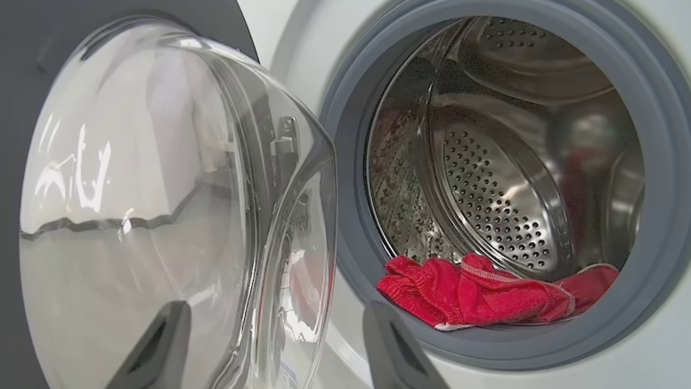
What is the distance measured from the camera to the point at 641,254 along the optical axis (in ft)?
1.064

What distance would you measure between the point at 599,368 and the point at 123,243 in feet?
1.196

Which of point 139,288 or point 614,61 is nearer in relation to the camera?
point 139,288

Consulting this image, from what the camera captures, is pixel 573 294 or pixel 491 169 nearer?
pixel 573 294

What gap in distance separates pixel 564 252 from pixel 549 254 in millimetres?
21

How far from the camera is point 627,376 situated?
348mm

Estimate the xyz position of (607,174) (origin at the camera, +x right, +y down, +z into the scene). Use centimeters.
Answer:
(35.4, -2.5, 67.0)

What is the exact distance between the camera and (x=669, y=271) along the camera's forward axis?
1.041 ft

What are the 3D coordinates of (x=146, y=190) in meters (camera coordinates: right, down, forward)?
(-0.103, -0.003, 0.214)

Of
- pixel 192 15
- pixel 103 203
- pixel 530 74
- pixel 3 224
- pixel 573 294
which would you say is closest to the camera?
pixel 3 224

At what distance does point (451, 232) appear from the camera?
0.785 m

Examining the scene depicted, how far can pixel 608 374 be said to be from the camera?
1.172 ft

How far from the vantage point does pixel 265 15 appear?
0.471 meters

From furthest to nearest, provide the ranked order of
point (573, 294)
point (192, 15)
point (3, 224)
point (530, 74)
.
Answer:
point (530, 74) > point (573, 294) > point (192, 15) > point (3, 224)

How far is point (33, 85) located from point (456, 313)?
42.7 cm

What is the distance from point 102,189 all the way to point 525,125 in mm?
661

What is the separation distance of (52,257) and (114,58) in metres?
0.110

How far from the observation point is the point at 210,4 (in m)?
0.330

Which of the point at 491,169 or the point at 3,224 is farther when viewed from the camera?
the point at 491,169

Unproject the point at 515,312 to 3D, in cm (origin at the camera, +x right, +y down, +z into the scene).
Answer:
(16.7, 11.9, 45.9)

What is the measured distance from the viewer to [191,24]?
0.300 metres

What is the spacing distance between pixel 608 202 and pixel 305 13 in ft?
1.636

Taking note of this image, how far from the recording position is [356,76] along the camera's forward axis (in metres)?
0.438
